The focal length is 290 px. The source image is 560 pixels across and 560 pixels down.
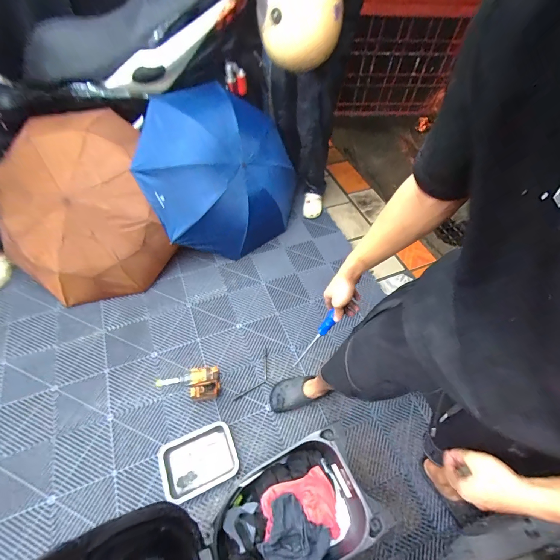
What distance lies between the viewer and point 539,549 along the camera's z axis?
0.705m

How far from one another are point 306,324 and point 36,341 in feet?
4.095

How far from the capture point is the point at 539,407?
0.403 metres

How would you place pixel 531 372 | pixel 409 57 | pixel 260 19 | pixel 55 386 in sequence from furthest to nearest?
pixel 409 57 → pixel 55 386 → pixel 260 19 → pixel 531 372

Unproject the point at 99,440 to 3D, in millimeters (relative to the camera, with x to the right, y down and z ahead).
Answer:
(-691, 616, 1109)

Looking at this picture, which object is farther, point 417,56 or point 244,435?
point 417,56

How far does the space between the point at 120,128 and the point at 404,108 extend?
2.159 metres

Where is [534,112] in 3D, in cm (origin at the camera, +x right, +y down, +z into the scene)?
(17.5, -11.5, 19.9)

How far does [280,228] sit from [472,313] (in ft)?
4.584

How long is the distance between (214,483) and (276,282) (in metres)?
0.921

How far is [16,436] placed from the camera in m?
1.090

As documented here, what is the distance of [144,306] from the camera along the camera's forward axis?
143.5cm

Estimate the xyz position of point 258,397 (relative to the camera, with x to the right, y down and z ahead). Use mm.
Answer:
(-91, 497, 1217)

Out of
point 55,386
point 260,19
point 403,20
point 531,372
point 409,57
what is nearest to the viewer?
point 531,372

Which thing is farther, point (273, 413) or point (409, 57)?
point (409, 57)

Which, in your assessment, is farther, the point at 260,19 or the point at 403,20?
the point at 403,20

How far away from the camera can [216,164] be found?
1316mm

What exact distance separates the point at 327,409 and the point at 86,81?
1.883 metres

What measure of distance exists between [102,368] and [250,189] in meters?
1.061

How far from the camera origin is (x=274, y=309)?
4.845 feet

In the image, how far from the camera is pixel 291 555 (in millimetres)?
815

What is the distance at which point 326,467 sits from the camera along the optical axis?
0.941m

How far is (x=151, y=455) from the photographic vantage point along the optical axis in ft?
3.516
